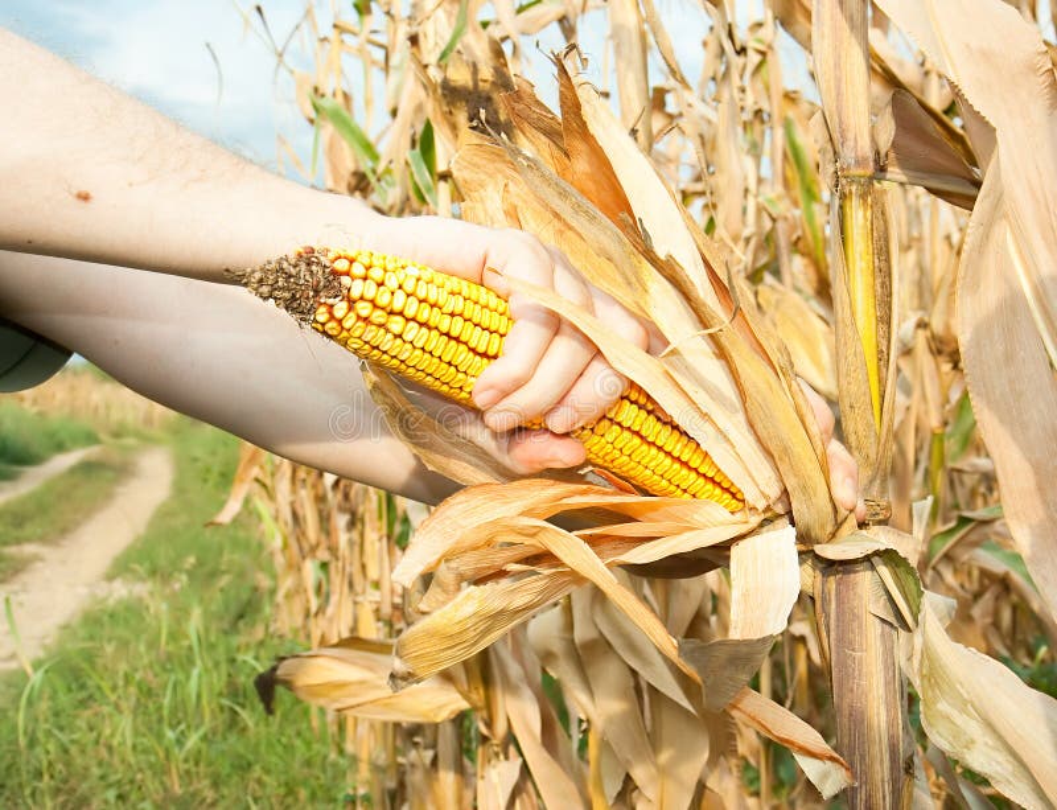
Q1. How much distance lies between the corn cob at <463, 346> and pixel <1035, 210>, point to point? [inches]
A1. 8.7 inches

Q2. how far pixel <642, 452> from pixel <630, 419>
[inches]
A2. Around 0.6 inches.

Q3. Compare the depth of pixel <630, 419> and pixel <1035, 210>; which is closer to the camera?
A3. Pixel <1035, 210> is closest.

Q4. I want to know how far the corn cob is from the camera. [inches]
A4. It's about 22.8 inches away.

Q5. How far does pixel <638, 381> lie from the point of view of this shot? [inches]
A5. Pixel <638, 381> sits about 23.7 inches away.

